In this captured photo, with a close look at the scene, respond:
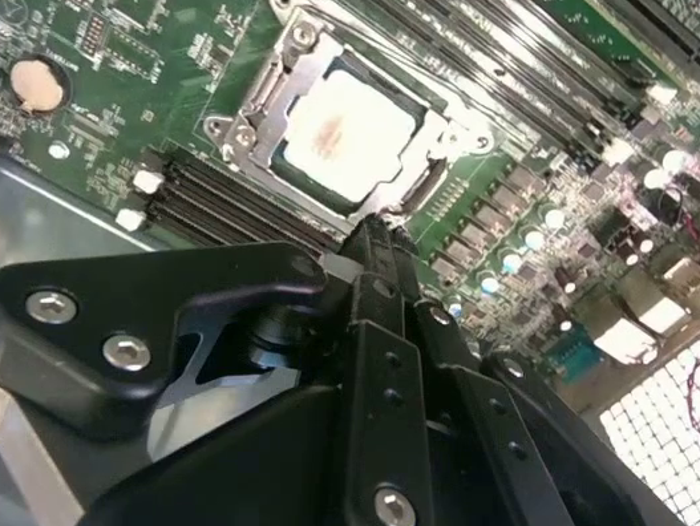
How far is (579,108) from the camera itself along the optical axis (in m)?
0.205

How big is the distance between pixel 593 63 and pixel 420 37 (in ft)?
0.213

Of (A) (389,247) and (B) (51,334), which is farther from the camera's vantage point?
(A) (389,247)

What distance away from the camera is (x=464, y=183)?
0.226 m

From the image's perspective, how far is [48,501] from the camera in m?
0.063

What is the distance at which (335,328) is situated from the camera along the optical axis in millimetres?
112

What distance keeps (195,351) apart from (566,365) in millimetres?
225

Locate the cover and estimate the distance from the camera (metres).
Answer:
[262, 94], 0.203 metres

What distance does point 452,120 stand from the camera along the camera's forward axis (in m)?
0.208

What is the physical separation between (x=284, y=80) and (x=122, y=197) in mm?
92

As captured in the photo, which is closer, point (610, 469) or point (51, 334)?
point (51, 334)

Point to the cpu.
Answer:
(352, 130)

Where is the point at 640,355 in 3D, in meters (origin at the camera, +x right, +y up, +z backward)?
(0.129, -0.041, -0.232)

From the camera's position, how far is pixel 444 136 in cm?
21.0

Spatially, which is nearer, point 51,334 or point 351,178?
point 51,334

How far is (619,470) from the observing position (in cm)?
9.6

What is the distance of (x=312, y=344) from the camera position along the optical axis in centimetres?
11.1

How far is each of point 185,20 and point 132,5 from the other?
0.78 inches

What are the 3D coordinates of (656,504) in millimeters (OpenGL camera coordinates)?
(53, -42, -90)
